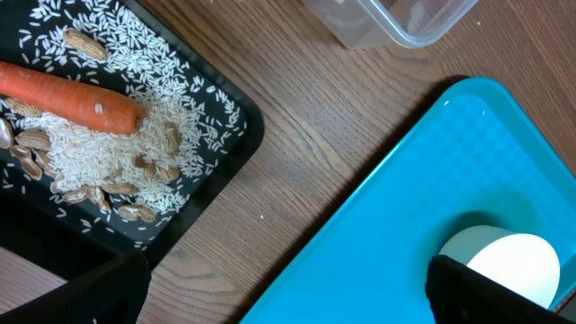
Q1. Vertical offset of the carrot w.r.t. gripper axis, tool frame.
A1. 0.025 metres up

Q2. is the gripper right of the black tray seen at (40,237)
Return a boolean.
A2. true

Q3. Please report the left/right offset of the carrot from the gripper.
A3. 0.146 metres left

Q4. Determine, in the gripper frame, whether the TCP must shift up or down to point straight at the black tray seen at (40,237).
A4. down

